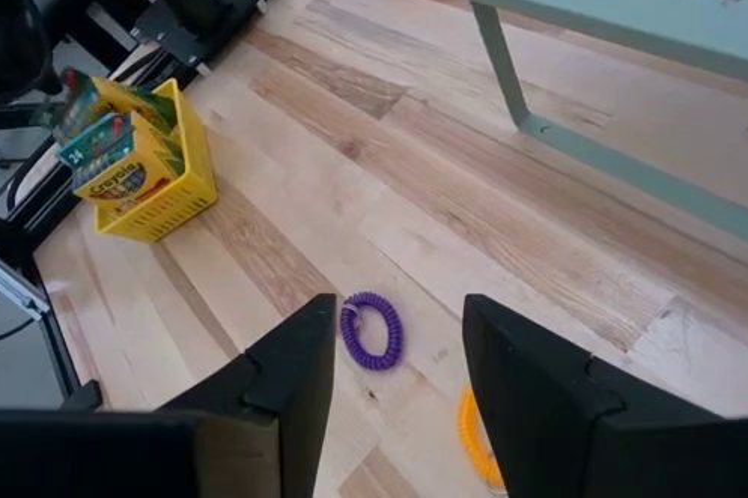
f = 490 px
The distance separating the basket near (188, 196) from the fingertips is 38.8 cm.
